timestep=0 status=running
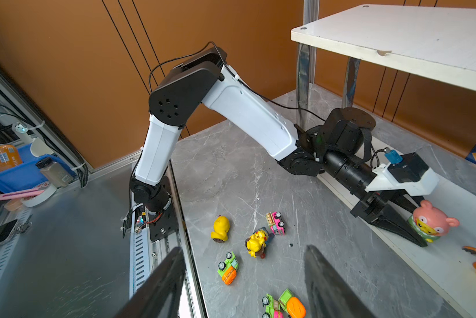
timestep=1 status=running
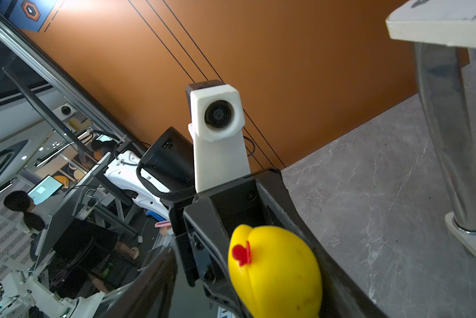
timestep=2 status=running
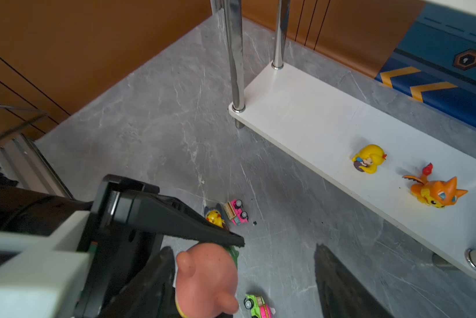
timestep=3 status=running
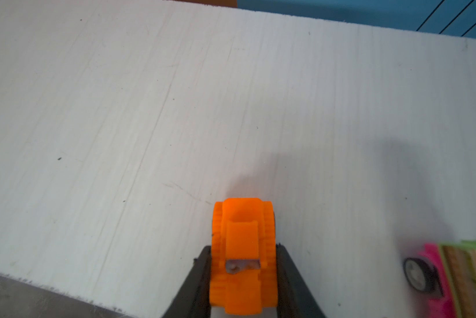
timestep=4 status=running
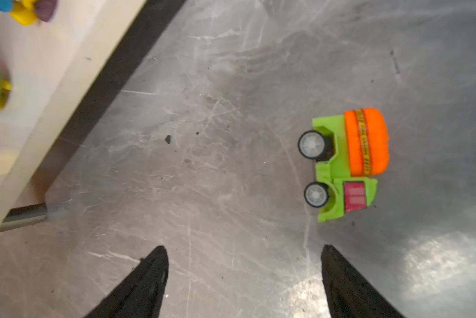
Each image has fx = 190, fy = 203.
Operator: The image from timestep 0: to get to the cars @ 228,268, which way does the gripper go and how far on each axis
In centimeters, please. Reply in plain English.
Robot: 2.9 centimetres to the left, 30.1 centimetres down and 18.6 centimetres forward from the fingertips.
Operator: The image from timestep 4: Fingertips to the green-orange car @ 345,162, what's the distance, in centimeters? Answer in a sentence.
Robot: That's about 6.4 centimetres.
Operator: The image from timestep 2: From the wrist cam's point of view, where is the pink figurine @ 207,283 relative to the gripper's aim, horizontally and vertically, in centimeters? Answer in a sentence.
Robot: I'd say 2.1 centimetres to the left and 3.6 centimetres down.
